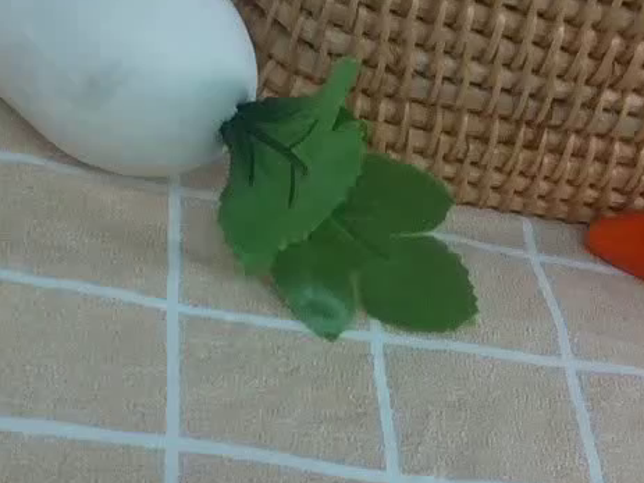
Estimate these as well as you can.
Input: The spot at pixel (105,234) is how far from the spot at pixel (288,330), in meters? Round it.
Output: 0.05 meters
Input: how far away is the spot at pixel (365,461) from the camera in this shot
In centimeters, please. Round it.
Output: 28 centimeters
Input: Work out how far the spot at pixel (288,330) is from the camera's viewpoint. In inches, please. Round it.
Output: 12 inches
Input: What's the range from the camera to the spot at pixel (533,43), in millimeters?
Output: 302 millimeters
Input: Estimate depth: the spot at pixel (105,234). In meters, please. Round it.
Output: 0.31 meters
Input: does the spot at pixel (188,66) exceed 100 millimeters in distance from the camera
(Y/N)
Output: Y
